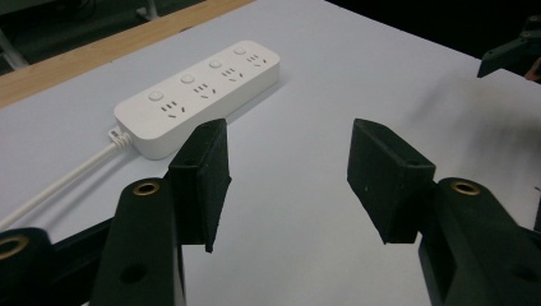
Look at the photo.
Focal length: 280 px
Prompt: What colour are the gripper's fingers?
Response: Black

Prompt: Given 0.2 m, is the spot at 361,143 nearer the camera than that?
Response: Yes.

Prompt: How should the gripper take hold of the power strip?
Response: Across its narrow width, clear of the cord

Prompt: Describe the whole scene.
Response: A power strip with a row of sockets and buttons lies on a pale surface, with its cord running off to the left. Two dark gripper fingers reach in from the bottom of the view with an open gap between them. A wood-coloured edge runs along the upper left, and part of another dark object shows at the right.

